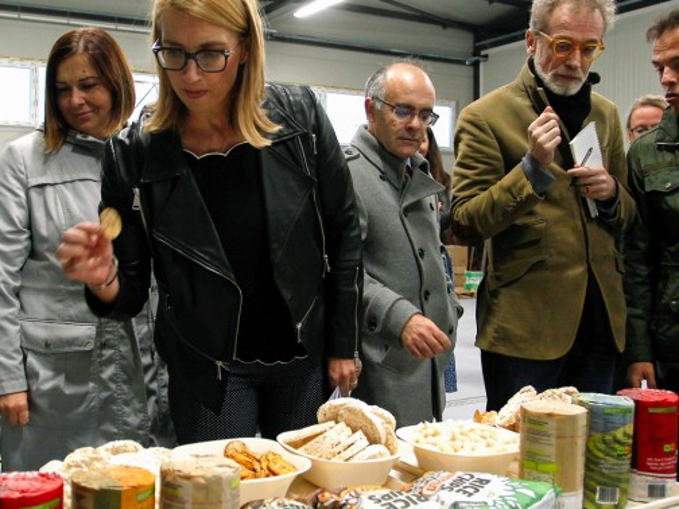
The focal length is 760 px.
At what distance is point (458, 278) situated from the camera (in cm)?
1071

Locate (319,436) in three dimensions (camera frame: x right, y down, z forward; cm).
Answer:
(-3, 30, 123)

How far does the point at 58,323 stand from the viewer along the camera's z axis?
1794 millimetres

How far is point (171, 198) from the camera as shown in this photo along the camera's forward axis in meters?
1.45

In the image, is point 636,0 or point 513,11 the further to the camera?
point 513,11

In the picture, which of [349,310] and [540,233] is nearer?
[349,310]

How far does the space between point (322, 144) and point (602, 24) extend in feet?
3.14

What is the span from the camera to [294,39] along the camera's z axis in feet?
34.9

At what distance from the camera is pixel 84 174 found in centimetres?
188

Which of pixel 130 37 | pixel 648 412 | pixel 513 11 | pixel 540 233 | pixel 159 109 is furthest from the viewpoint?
pixel 513 11

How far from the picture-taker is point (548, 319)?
81.2 inches

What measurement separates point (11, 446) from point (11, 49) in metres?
8.11

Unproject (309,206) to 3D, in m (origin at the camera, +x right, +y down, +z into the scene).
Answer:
(-0.06, -0.10, 1.56)

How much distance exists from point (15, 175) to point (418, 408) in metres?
1.24

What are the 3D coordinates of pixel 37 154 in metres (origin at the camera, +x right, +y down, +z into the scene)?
(-0.76, -0.25, 1.87)

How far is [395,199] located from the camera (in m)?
2.17

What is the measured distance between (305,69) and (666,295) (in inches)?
361

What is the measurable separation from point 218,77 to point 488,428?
797 millimetres

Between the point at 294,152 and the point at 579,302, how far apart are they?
962 mm

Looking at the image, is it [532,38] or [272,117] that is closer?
[272,117]

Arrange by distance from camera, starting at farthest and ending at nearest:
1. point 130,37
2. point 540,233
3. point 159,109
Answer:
point 130,37
point 540,233
point 159,109

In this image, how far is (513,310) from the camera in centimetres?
210

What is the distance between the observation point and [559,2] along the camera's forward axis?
207 cm
